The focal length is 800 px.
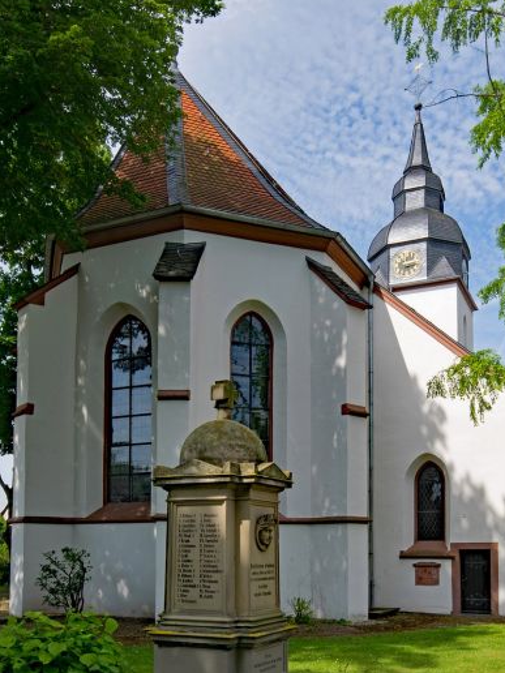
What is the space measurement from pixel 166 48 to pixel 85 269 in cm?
489

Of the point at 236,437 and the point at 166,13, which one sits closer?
the point at 236,437

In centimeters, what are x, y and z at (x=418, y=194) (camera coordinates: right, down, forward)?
(678, -579, 3269)

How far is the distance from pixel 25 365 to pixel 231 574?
10.1 m

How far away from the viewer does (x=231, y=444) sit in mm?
6970

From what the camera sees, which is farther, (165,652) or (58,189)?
(58,189)

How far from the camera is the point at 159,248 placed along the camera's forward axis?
15.4 meters

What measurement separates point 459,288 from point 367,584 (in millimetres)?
18534

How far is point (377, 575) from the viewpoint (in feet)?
57.8

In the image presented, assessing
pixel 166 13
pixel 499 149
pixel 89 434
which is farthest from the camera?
pixel 89 434

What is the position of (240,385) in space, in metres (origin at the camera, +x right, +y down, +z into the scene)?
(-0.23, 0.95, 15.45)

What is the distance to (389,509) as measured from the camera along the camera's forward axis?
17.8 m

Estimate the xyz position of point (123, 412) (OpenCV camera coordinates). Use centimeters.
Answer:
(-253, 150, 1577)

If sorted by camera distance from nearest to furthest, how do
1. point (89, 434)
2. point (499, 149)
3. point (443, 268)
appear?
1. point (499, 149)
2. point (89, 434)
3. point (443, 268)

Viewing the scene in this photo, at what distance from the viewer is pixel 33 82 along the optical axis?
1148cm

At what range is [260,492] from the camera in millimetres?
6932

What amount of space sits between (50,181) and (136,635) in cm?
793

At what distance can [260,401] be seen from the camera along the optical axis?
15614 mm

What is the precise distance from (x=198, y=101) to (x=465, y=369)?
415 inches

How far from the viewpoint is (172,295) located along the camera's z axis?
46.2 ft

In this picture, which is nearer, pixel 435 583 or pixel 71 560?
pixel 71 560

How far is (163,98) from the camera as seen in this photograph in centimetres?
1362

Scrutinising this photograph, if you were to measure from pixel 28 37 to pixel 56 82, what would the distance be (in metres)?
0.75
